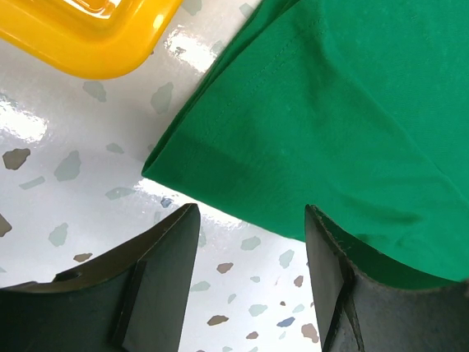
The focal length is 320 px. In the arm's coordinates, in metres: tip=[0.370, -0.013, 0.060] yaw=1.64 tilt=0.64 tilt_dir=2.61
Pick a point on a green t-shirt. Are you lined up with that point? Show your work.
Green t-shirt: pixel (364, 100)
Going straight down, the gripper lands at: (222, 174)
Gap right in the picture ≈ 0.100 m
Gap up in the picture ≈ 0.038 m
Picture right, in the arm's axes = (cos(yaw), sin(yaw)) = (cos(1.64), sin(1.64)) = (-0.069, 0.998)
Picture up, in the arm's axes = (-sin(yaw), cos(yaw)) = (-0.998, -0.069)
Move = gap right × picture right + gap up × picture up = 0.100 × (-0.069, 0.998) + 0.038 × (-0.998, -0.069) = (-0.045, 0.097) m
Target = tip + move = (0.370, -0.013) + (-0.045, 0.097) = (0.325, 0.084) m
Length of the move = √((-0.045)² + 0.097²) = 0.107 m
Lined up (within 0.02 m)? 0.107 ≥ 0.02, so no
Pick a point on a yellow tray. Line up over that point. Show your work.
Yellow tray: pixel (92, 16)
Going straight down, the gripper lands at: (222, 174)
Gap right in the picture ≈ -0.056 m
Gap up in the picture ≈ 0.084 m
Picture right, in the arm's axes = (cos(yaw), sin(yaw)) = (cos(1.64), sin(1.64)) = (-0.069, 0.998)
Picture up, in the arm's axes = (-sin(yaw), cos(yaw)) = (-0.998, -0.069)
Move = gap right × picture right + gap up × picture up = -0.056 × (-0.069, 0.998) + 0.084 × (-0.998, -0.069) = (-0.080, -0.062) m
Target = tip + move = (0.370, -0.013) + (-0.080, -0.062) = (0.290, -0.075) m
Length of the move = √((-0.080)² + (-0.062)²) = 0.101 m
Lined up before the move (within 0.02 m)? 0.101 ≥ 0.02, so no
